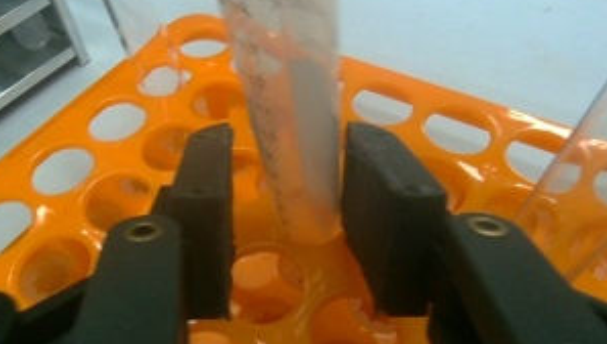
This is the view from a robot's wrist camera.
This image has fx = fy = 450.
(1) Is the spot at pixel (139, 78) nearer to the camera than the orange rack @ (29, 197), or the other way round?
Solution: The orange rack @ (29, 197)
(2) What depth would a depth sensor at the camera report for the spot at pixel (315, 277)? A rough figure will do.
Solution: Roughly 10 centimeters
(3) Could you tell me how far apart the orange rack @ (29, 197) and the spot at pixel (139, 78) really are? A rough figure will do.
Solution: Roughly 5 centimeters
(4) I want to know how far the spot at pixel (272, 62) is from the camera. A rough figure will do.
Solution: Roughly 6 centimeters
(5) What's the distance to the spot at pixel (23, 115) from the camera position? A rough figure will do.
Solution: Roughly 20 centimeters
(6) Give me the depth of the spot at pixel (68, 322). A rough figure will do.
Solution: Roughly 6 centimeters
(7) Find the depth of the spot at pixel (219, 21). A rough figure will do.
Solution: Roughly 16 centimeters
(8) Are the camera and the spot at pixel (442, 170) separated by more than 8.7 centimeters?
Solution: Yep
